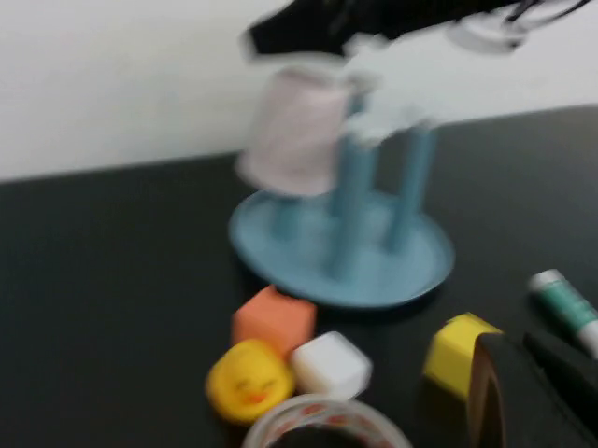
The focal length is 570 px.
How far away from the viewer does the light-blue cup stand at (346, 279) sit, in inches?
Estimated at 18.8in.
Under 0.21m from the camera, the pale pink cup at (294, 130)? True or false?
False.
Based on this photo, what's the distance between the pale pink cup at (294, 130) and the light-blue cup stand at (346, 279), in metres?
That's roughly 0.132m.
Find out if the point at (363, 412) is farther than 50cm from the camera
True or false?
False.
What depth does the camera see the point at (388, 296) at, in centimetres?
Approximately 47.0cm.
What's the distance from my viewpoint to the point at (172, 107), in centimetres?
Approximately 57.3cm.
